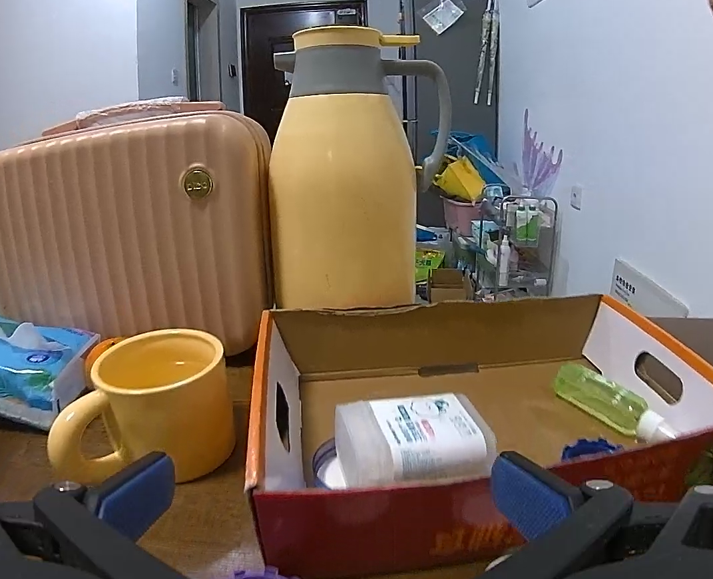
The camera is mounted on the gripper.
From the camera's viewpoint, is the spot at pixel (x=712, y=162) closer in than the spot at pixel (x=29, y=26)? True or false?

true

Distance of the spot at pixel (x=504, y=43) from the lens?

100 inches

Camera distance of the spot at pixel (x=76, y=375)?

15 inches

